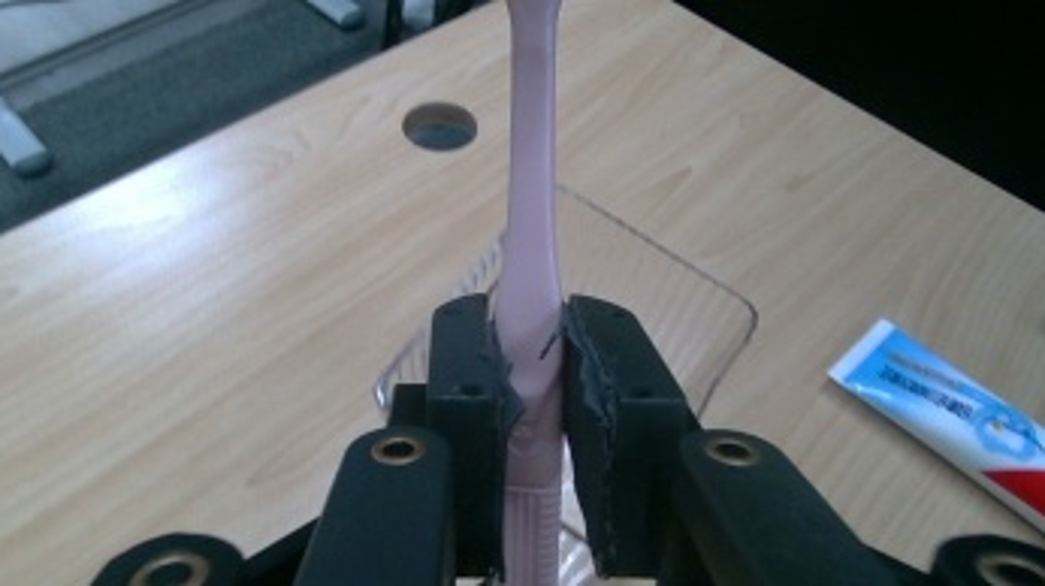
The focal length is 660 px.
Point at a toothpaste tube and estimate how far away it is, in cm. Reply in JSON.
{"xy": [1031, 469], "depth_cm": 29.4}
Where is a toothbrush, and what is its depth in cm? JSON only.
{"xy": [527, 294], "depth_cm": 9.6}
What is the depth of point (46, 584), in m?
0.265
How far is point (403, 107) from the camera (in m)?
0.434
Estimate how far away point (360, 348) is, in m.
0.335
